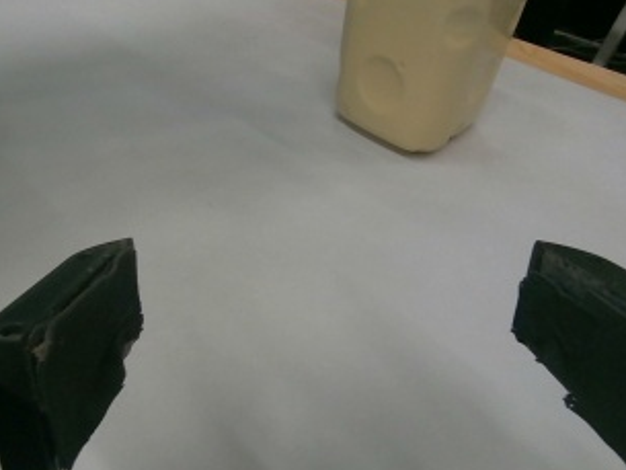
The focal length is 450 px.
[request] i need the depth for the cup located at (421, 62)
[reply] I'd say 24.1 centimetres.
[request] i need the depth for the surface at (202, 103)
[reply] I'd say 31.3 centimetres.
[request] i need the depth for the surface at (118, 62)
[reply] I'd say 34.5 centimetres.
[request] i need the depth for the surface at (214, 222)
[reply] I'd say 23.6 centimetres.
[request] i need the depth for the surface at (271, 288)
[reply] I'd say 21.1 centimetres.
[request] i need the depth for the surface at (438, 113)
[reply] I'd say 26.2 centimetres.
